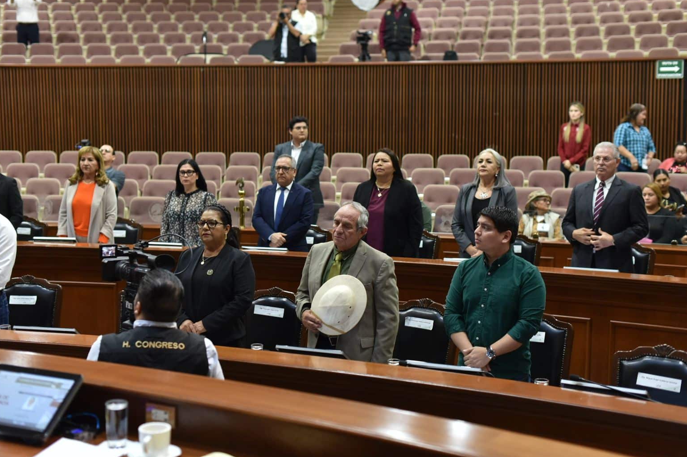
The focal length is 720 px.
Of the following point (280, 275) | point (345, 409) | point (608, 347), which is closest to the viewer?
point (345, 409)

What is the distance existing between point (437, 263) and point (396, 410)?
249cm

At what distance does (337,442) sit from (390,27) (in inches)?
323

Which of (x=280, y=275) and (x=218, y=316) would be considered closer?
(x=218, y=316)

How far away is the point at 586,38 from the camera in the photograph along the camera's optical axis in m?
9.57

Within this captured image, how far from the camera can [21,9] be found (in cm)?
1089

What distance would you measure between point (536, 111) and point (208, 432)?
7918 mm

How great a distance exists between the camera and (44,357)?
2.11 metres

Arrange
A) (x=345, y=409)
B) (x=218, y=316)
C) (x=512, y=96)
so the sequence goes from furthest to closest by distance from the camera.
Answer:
(x=512, y=96), (x=218, y=316), (x=345, y=409)

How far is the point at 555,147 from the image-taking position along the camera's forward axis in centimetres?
887

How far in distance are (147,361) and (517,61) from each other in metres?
7.73

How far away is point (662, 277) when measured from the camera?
3708 millimetres

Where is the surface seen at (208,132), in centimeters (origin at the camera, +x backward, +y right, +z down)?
(-963, -179, -128)

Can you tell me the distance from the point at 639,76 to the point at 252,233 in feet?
17.2

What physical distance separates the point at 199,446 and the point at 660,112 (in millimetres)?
8243

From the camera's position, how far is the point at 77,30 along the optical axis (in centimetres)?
1178

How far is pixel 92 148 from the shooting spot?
16.3 feet

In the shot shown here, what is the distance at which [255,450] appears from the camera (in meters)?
1.68

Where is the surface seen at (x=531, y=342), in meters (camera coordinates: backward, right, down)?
(-3.10, 0.81, 0.49)

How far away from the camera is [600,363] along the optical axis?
375 centimetres

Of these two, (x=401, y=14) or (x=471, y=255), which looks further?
(x=401, y=14)

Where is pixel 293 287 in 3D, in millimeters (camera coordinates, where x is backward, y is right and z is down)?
(-4458, -310, 364)

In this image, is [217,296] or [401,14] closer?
[217,296]
